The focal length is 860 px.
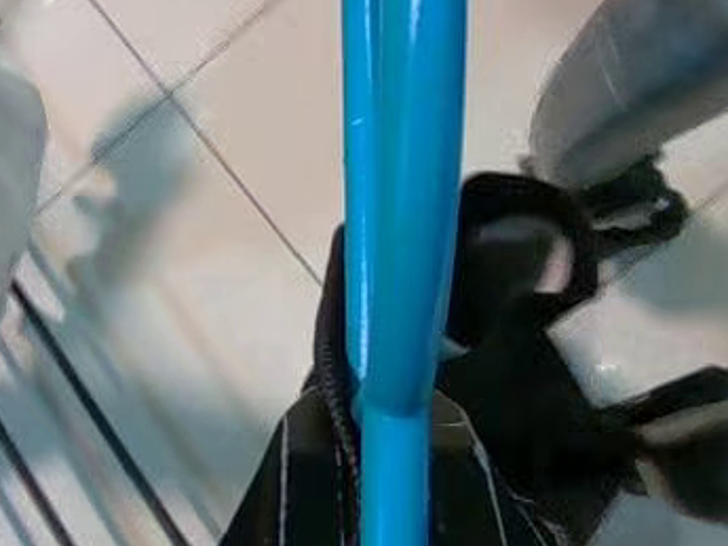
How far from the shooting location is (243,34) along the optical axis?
109.9 cm

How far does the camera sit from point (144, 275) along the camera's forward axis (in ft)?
3.473

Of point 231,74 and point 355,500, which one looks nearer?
point 355,500

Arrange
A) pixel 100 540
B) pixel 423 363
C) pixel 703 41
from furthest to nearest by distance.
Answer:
pixel 100 540 → pixel 703 41 → pixel 423 363

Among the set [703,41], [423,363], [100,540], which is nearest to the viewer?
[423,363]

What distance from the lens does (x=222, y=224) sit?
104.5 centimetres

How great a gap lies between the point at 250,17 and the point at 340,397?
3.536 ft

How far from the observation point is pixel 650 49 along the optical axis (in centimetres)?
43.9

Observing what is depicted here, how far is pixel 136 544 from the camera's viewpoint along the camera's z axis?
0.981 metres

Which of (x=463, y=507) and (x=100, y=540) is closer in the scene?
(x=463, y=507)

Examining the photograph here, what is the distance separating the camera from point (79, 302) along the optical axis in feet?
3.536

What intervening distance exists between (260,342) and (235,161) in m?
0.233

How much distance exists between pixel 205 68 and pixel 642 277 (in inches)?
23.34

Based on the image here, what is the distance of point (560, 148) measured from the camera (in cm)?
56.5

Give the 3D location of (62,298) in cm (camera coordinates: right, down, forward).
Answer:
(-39.0, 3.3, 108.7)

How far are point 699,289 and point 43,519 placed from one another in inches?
31.45

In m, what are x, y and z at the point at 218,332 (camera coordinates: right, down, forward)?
(-0.174, 0.071, 1.013)

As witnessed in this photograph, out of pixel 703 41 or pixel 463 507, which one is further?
pixel 703 41

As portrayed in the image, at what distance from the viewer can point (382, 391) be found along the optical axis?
0.233ft

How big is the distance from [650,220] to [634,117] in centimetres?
39.3

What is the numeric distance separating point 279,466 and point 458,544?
0.059 ft

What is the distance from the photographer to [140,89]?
3.694 feet

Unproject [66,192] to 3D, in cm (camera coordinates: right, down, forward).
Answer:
(-39.5, -10.6, 111.9)
